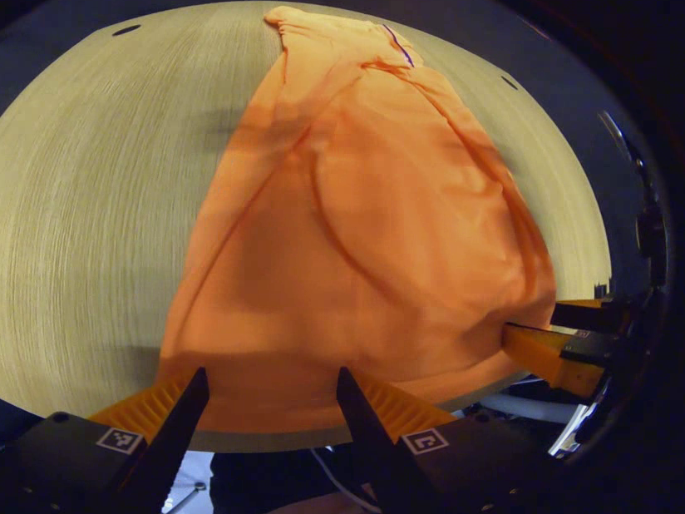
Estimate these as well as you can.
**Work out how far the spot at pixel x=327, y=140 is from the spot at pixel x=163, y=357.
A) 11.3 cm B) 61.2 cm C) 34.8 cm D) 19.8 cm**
D

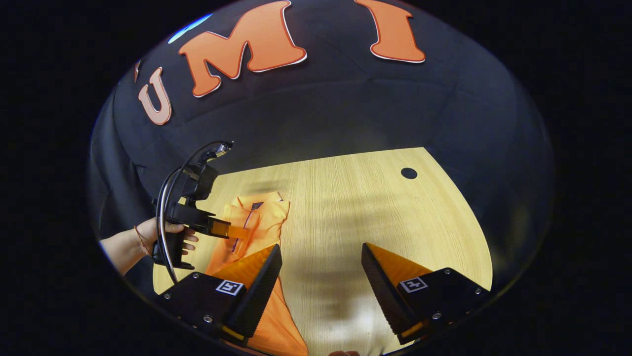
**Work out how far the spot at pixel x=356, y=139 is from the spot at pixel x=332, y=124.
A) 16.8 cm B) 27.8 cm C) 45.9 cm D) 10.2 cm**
D

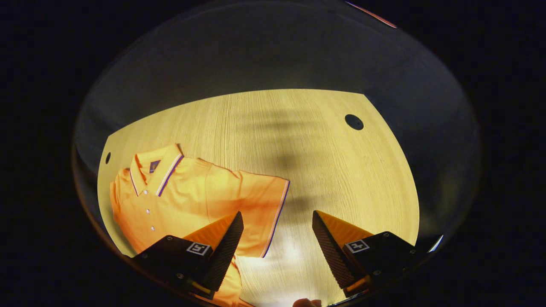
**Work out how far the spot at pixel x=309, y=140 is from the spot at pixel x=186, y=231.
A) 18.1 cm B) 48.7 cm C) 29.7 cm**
C

